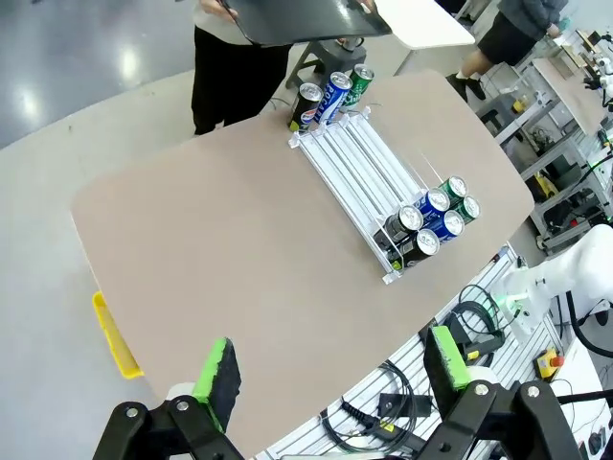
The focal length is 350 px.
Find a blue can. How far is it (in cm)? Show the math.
Pixel: (433, 205)
Edges: (426, 192), (440, 217)
Span in pixels = sqrt((440 - 426)**2 + (217 - 192)**2) = 29 px
Real span ~ 5.5 cm
Depth = focal length * real span / span in pixels = 350 * 5.5 / 29 = 66.4 cm
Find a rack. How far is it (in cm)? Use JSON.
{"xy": [369, 181], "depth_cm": 77.9}
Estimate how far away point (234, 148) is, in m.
0.71
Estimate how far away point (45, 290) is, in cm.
118.9
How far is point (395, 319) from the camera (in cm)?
68.2
